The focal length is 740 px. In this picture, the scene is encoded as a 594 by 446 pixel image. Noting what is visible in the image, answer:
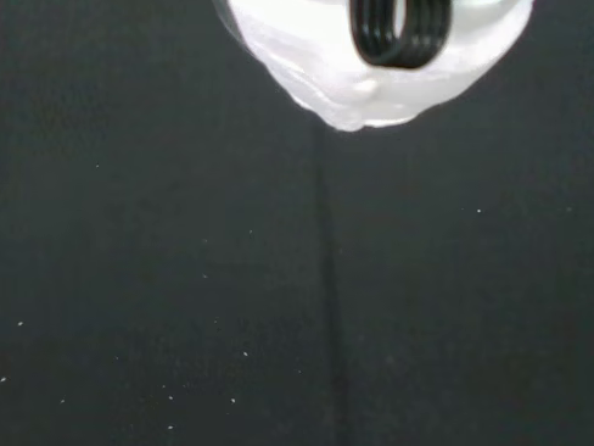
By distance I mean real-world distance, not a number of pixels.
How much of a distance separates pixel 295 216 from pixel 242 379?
73 mm

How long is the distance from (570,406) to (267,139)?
0.165 metres

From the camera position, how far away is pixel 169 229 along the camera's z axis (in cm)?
31.2

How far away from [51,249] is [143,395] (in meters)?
0.073

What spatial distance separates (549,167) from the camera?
13.21 inches

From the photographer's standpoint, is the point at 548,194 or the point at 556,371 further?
the point at 548,194

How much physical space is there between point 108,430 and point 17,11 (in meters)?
0.201

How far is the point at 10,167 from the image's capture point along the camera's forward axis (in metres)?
0.319

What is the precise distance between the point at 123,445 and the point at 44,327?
2.24 inches

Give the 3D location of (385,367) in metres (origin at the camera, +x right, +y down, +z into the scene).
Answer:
(0.035, 0.057, 0.297)

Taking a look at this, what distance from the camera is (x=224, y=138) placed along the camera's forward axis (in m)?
0.331

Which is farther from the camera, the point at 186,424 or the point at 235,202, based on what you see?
the point at 235,202

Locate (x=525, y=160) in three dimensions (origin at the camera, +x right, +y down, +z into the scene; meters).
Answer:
(0.101, -0.028, 0.336)

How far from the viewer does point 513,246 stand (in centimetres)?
32.0

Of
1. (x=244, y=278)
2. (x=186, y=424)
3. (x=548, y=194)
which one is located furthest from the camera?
(x=548, y=194)

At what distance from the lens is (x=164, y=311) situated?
299 mm

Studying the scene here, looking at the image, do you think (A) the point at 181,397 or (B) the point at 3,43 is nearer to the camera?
(A) the point at 181,397

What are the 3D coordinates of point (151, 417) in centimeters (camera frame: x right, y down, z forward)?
(-5.6, 7.4, 28.3)

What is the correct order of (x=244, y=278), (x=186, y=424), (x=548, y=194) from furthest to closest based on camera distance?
(x=548, y=194)
(x=244, y=278)
(x=186, y=424)

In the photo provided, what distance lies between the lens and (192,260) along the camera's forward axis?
30.8 cm

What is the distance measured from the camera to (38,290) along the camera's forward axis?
29.9 centimetres

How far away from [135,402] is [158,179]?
9.5 cm

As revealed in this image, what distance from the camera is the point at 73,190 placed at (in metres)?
0.316
